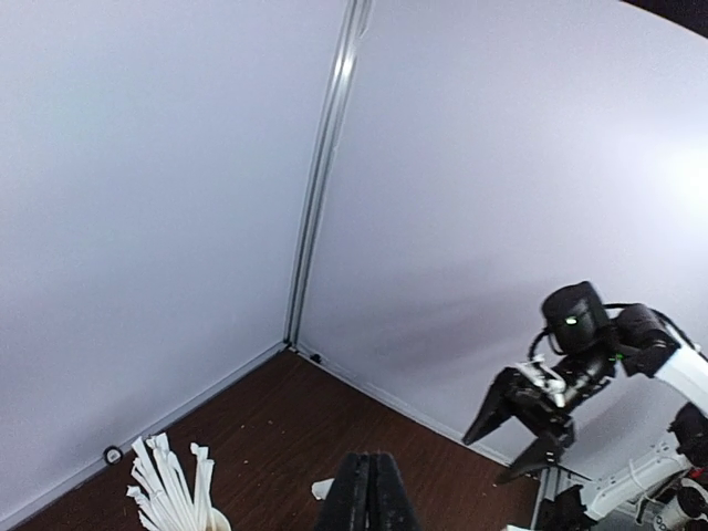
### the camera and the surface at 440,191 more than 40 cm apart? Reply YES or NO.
YES

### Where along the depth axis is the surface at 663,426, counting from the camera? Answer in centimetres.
~58.0 cm

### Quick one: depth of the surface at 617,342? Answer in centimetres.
~35.2 cm

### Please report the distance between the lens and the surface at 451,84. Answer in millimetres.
~614 mm

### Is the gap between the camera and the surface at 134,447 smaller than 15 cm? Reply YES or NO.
NO

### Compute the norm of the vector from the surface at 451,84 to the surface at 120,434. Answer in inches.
~35.5 in

